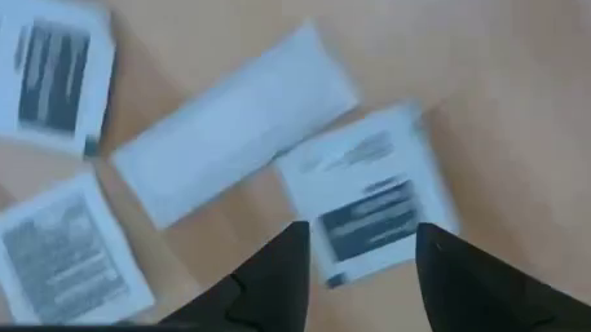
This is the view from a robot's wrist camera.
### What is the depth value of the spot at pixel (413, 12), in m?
0.132 m

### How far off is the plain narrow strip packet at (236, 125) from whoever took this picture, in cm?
13.9 cm

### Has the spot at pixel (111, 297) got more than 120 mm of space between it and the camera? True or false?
True

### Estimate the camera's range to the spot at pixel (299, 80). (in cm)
13.6 cm

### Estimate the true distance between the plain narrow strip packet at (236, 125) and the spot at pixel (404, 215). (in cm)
6.3 cm

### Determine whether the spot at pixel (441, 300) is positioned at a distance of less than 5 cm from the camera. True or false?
False

